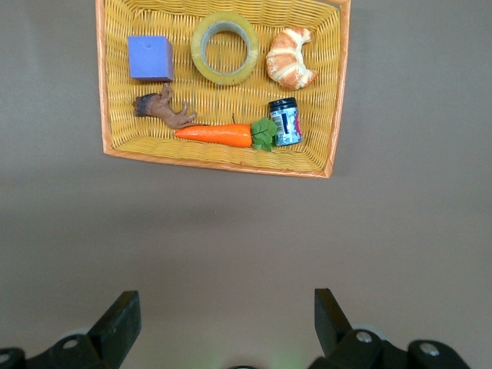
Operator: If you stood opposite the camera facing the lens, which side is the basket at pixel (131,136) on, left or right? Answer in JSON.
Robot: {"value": "right"}
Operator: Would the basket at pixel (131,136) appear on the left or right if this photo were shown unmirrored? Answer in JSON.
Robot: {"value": "left"}
